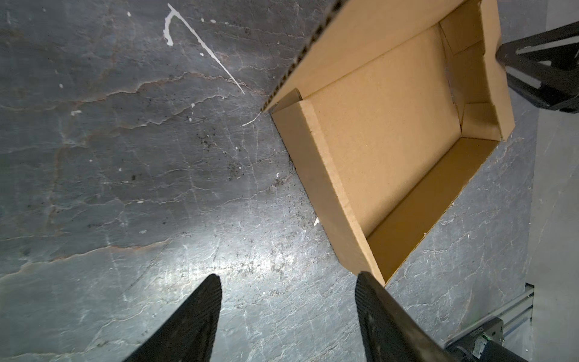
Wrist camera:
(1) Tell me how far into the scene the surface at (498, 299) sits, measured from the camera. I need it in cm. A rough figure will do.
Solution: 41 centimetres
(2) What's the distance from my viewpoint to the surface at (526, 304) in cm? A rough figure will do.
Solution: 49 centimetres
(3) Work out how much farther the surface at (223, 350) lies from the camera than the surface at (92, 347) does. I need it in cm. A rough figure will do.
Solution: 4 centimetres
